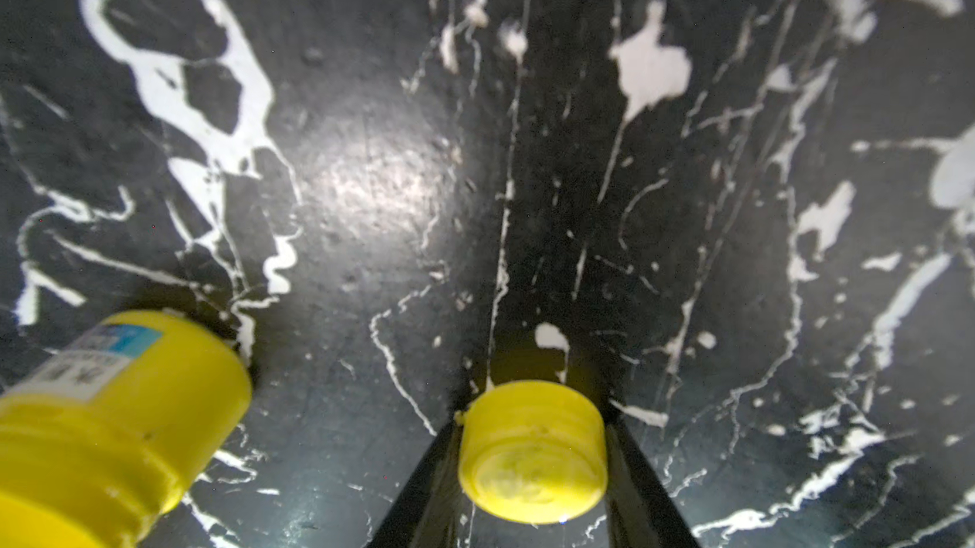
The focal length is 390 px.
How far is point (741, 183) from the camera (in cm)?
6.4
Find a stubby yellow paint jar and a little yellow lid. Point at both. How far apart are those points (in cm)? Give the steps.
Stubby yellow paint jar: pixel (112, 426), depth ≈ 6.6 cm
Little yellow lid: pixel (534, 451), depth ≈ 7.8 cm
Gap in the image plane ≈ 7.2 cm
Depth gap = 7.8 - 6.6 = 1.2 cm
Total distance = √(gap in the image plane² + depth gap²) = √(7.2² + 1.2²) = 7.3 cm
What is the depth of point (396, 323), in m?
0.081
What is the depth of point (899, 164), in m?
0.062
